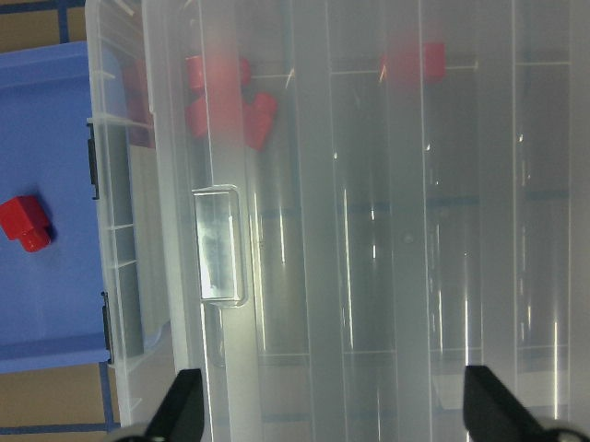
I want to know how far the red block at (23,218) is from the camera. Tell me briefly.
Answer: I'd estimate 44.1 centimetres.
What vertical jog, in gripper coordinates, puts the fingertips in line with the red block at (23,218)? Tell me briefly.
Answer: Move the gripper 3.0 centimetres up.
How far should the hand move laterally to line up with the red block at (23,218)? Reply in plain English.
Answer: Roughly 29.8 centimetres to the left for the red block at (23,218).
